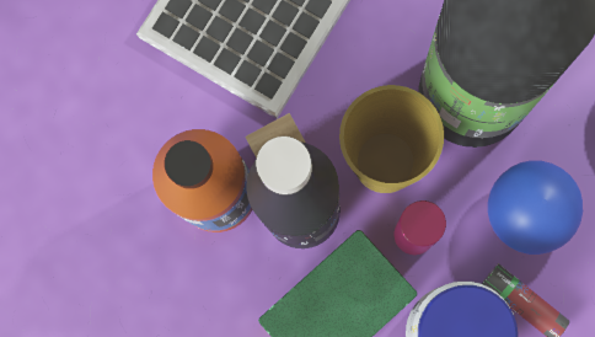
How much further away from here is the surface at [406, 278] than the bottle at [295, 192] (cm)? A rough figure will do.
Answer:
20 centimetres.
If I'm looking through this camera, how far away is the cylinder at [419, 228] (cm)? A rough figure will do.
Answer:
67 centimetres.
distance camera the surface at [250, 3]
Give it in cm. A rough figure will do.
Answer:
78 centimetres.
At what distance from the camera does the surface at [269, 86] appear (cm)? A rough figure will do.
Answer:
77 centimetres.
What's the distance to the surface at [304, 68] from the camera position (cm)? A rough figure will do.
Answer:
77 centimetres.
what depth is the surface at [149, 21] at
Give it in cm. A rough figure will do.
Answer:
78 centimetres.
